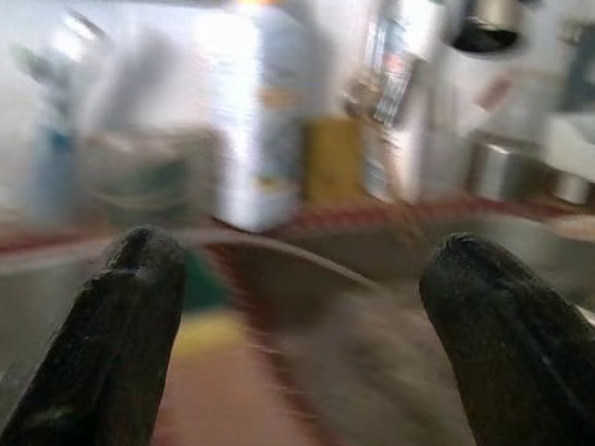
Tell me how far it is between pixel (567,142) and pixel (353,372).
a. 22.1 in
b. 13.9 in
b. 13.9 in

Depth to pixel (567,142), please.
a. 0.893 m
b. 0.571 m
b. 0.571 m

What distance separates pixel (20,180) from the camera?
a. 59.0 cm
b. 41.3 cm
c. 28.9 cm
b. 41.3 cm

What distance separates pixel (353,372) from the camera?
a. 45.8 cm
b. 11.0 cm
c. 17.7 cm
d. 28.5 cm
a. 45.8 cm

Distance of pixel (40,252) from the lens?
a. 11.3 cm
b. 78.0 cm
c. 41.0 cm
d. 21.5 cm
c. 41.0 cm

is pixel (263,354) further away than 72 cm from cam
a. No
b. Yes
a. No

